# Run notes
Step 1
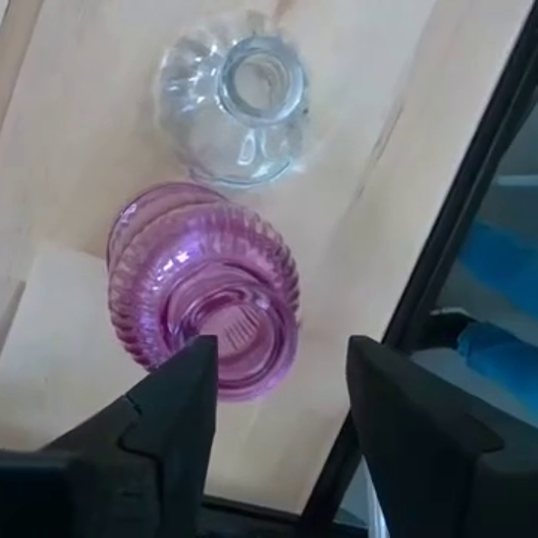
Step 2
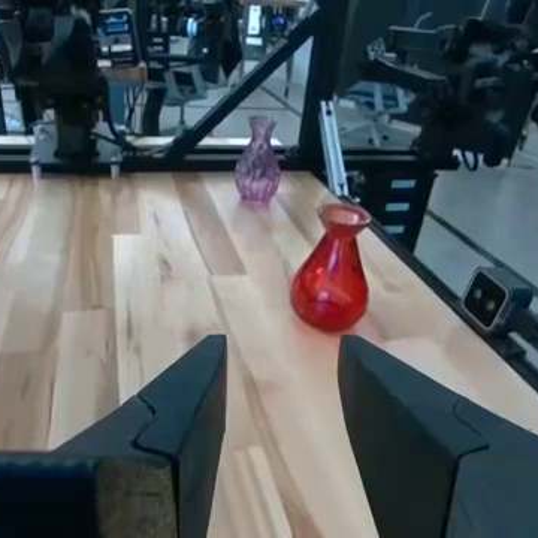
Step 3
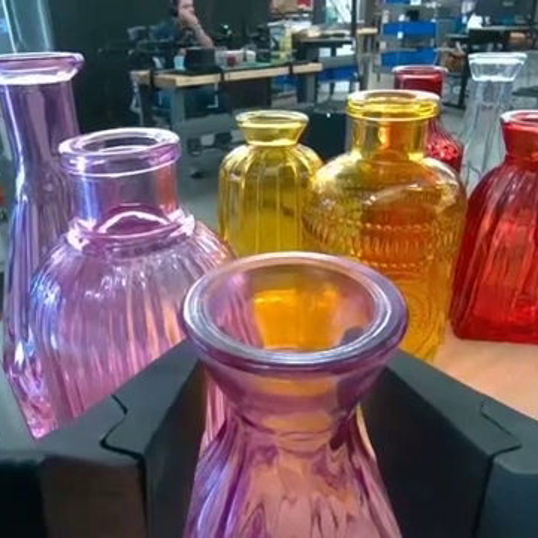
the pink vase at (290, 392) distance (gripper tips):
3.5 centimetres
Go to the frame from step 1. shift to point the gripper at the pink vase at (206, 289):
left 2.1 centimetres / up 0.7 centimetres
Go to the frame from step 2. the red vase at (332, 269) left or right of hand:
right
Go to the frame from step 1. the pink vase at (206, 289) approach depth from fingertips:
2.5 centimetres
